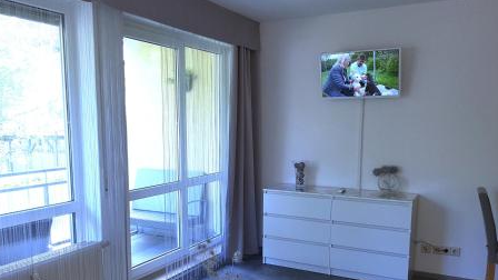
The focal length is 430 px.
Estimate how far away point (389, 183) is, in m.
4.17
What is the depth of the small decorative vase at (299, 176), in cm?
448.0
